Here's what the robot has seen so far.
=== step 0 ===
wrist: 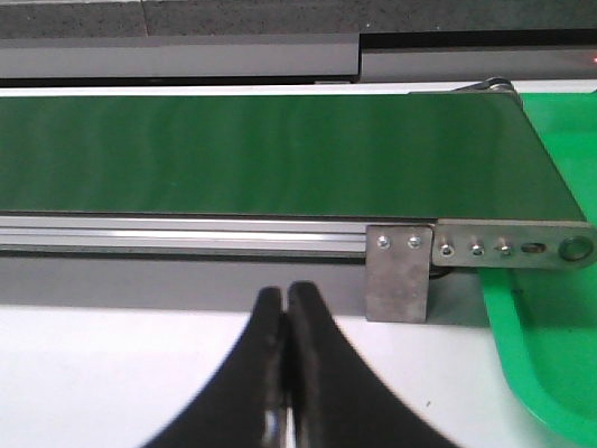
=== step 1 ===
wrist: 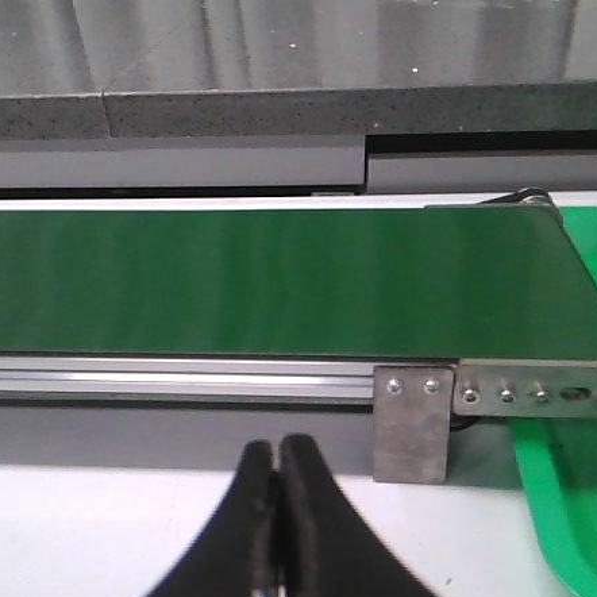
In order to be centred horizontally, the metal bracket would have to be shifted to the left.
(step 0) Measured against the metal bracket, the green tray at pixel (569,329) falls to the right in the image.
